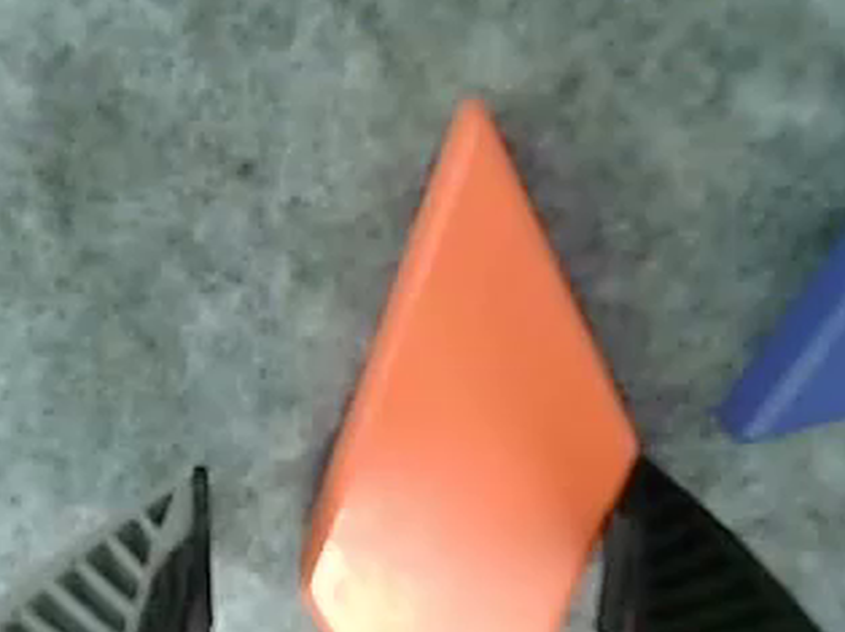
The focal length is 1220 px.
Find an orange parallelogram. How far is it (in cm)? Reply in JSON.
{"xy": [483, 455], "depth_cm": 10.3}
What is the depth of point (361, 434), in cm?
10.1
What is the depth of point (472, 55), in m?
0.098
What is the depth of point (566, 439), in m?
0.103
